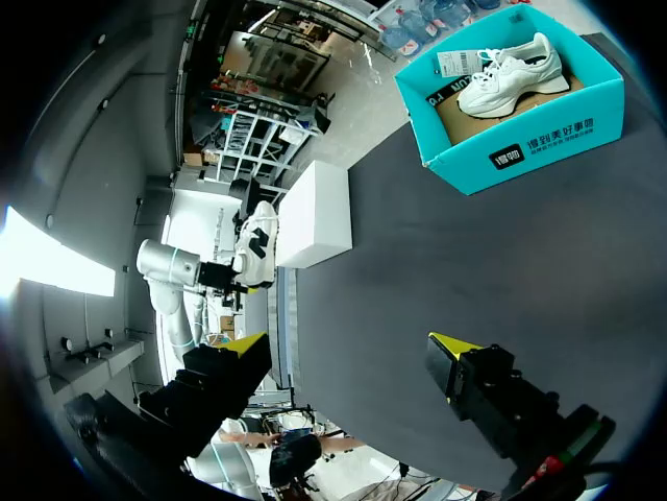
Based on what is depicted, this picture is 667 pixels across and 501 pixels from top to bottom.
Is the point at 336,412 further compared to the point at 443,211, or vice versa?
the point at 336,412

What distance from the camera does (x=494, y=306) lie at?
32.9 centimetres

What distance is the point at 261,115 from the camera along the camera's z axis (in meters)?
2.578

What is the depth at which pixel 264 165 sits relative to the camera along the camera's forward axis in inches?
170.18

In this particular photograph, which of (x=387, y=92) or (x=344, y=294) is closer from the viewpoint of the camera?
(x=344, y=294)

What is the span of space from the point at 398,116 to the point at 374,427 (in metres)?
2.194

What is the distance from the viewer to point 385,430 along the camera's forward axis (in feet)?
1.592

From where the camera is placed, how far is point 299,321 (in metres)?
1.014

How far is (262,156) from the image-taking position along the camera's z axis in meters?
3.706

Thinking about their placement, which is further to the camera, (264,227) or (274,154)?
(274,154)

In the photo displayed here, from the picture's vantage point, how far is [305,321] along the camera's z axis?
3.112 ft

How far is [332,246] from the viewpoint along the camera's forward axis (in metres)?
0.676

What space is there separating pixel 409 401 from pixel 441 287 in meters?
0.298

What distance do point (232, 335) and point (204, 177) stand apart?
3.580 meters

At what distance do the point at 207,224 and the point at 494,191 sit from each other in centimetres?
501.8

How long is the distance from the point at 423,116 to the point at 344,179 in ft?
1.383

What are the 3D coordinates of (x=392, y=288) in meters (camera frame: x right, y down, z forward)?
(0.110, 0.080, 0.551)

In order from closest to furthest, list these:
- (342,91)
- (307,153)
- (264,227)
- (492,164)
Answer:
1. (492,164)
2. (264,227)
3. (342,91)
4. (307,153)

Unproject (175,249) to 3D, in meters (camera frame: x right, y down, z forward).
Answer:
(-0.467, -0.020, 0.453)

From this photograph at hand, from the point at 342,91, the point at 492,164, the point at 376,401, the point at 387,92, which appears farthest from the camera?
the point at 342,91

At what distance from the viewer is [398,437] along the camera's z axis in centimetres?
44.1

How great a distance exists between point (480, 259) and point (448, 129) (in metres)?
0.314

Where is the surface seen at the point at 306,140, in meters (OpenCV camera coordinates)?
(-0.771, -2.119, 3.528)
